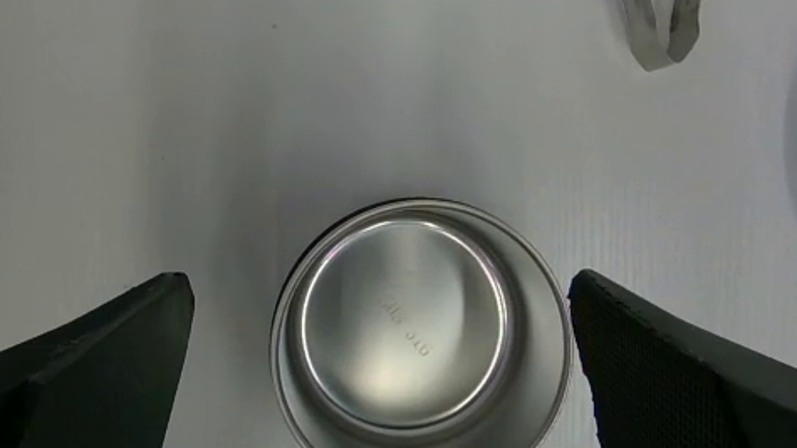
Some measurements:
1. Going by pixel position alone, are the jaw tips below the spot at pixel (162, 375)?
No.
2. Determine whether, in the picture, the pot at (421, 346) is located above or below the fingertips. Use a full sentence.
In the picture, the pot at (421, 346) is below the fingertips.
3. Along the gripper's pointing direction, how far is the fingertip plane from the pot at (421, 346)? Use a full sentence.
Ignoring sideways offset, the pot at (421, 346) is ahead of the fingertips along the gripper's axis by 6.8 cm.
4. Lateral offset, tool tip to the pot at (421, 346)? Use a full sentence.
The left-right offset of the pot at (421, 346) with respect to the end effector is 2.3 cm right.
